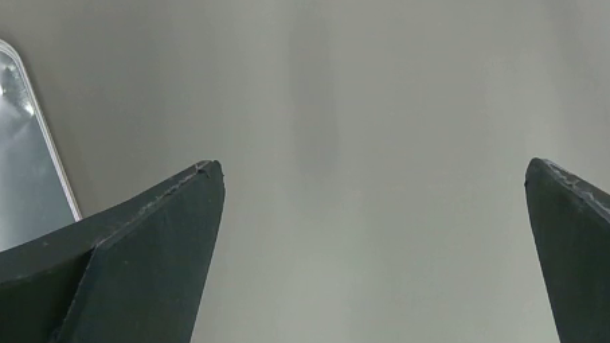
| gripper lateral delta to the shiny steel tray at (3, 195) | 20 cm left |
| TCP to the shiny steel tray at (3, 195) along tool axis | 6 cm |
